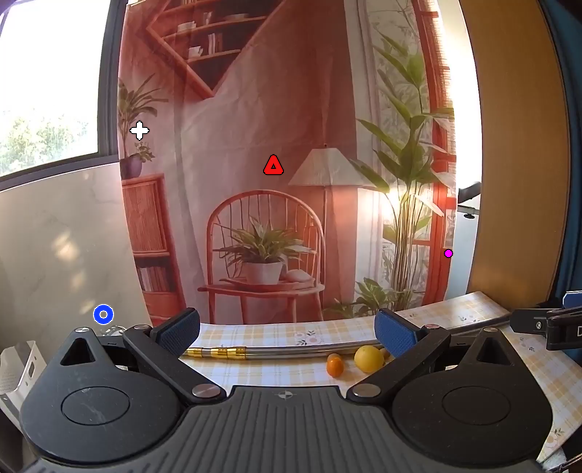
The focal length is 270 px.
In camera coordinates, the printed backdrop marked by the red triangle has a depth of 84.9 centimetres.
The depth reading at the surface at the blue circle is 110.3 centimetres.
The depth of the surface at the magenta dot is 89.9 centimetres.
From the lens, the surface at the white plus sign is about 82.6 centimetres away.
